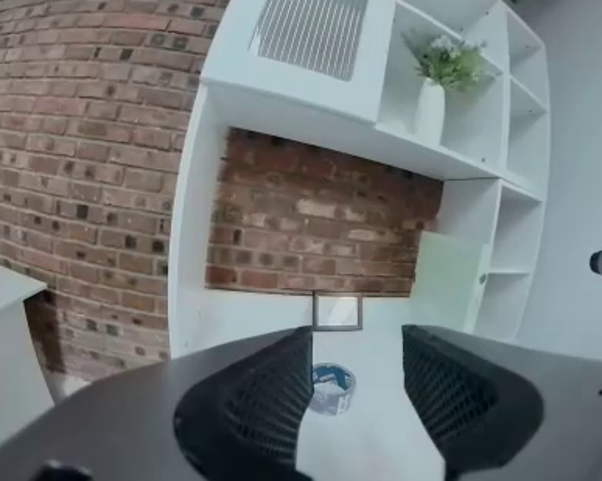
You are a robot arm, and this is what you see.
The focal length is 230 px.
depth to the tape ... 17.8 inches
